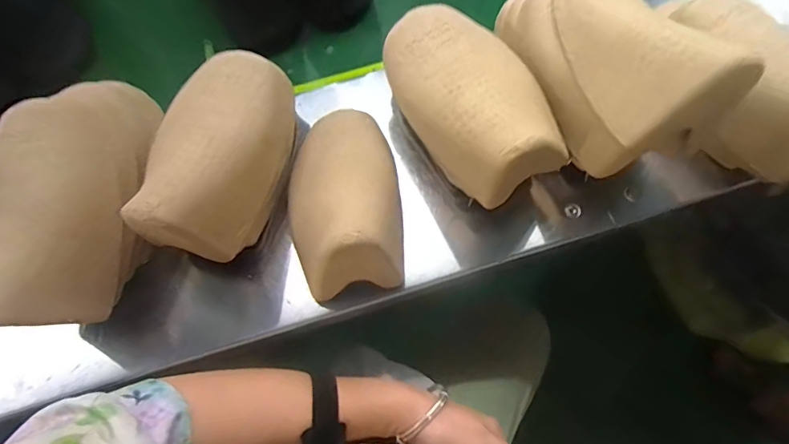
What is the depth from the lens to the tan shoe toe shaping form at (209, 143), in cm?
36.8
